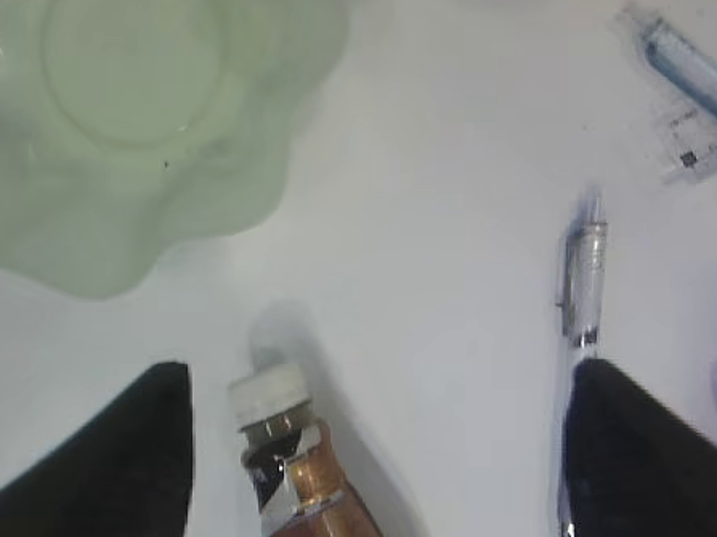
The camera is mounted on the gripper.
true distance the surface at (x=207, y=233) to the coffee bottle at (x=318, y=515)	13 cm.
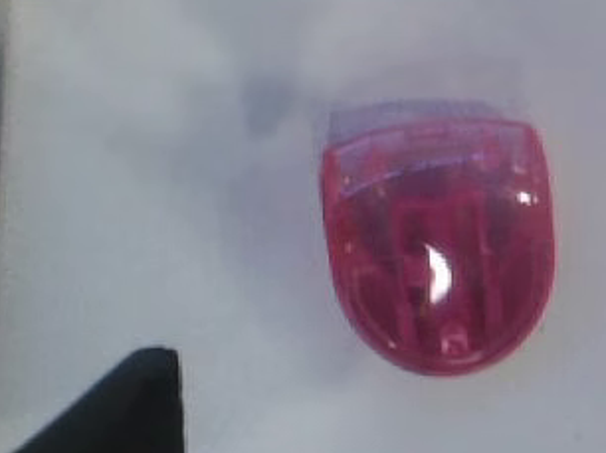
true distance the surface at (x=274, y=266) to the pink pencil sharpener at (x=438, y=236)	3 cm.
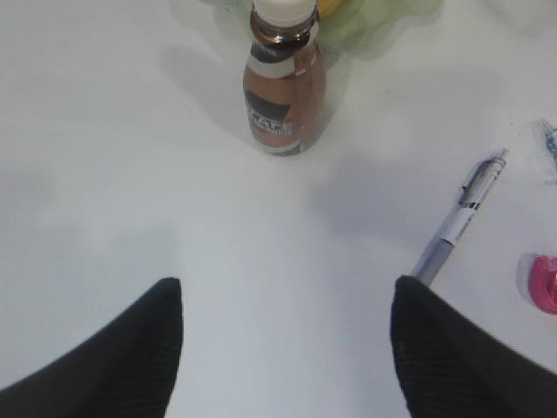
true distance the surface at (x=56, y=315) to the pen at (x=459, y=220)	31 cm.
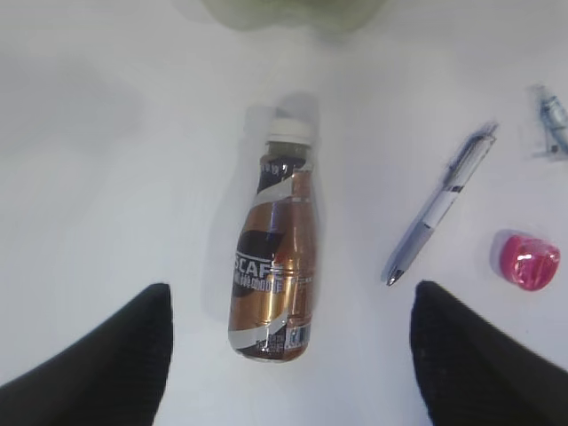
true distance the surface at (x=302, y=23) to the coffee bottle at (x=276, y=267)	18 cm.
